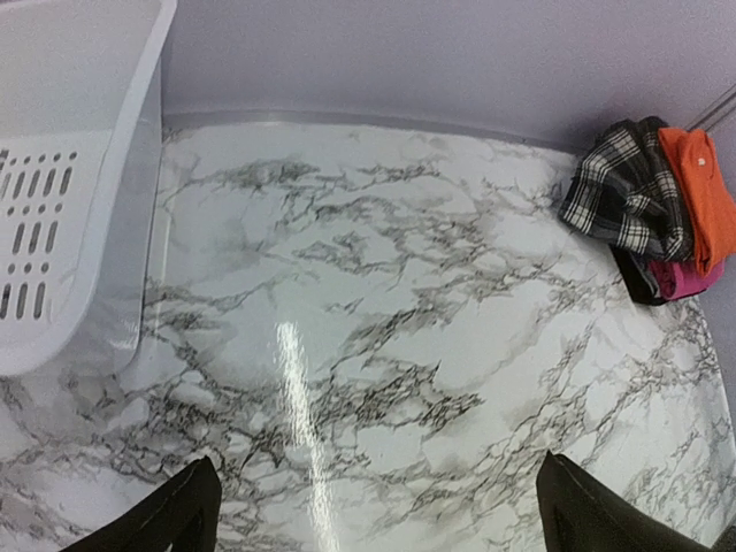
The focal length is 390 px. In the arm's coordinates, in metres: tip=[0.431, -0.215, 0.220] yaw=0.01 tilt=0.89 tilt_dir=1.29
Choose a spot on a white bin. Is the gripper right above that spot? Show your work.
White bin: at (69, 173)
Where the gripper would land: (291, 457)
Offset right in the image ~ -0.235 m
Offset up in the image ~ 0.219 m
Image right, in the arm's axes = (cos(yaw), sin(yaw)) = (cos(0.01), sin(0.01)) = (1.000, 0.010)
Image up, in the arm's axes = (-sin(yaw), cos(yaw)) = (-0.010, 1.000)
Move = offset right * image right + offset up * image up = -0.235 * (1.000, 0.010) + 0.219 * (-0.010, 1.000) = (-0.237, 0.217) m
Goal = tip + move = (0.431, -0.215) + (-0.237, 0.217) = (0.194, 0.002) m
Distance to move = sqrt((-0.237)**2 + 0.217**2) = 0.321 m
Lined up (within 0.02 m)? 0.321 >= 0.02, so no
